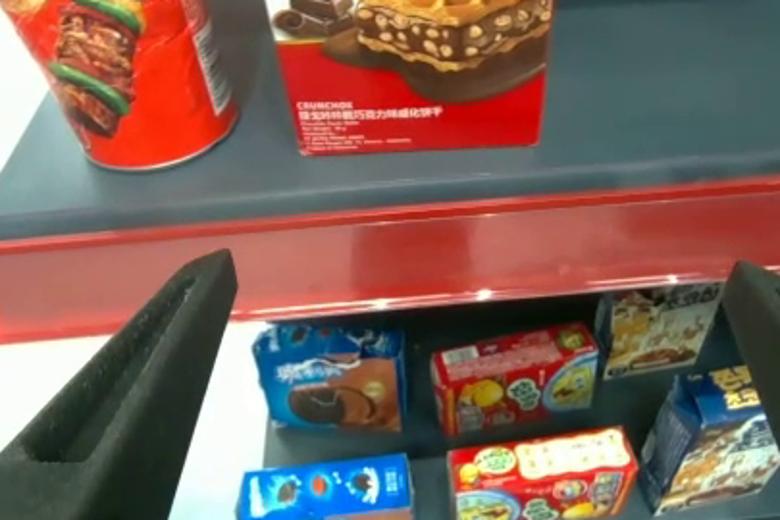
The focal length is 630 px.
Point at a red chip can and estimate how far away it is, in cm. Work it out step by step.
Location: (122, 56)
Edges: (44, 70), (211, 24)
Apparent size = √((211 − 44)² + (70 − 24)²) = 173 px
Actual size ≈ 6.1 cm
Distance = focal length × actual size ÷ apparent size = 630 × 6.1 ÷ 173 = 22.2 cm
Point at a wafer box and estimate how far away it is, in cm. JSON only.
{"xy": [413, 47], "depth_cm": 21.5}
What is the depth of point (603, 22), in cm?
31.3
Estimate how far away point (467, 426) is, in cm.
59.2
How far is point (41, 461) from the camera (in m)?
0.08
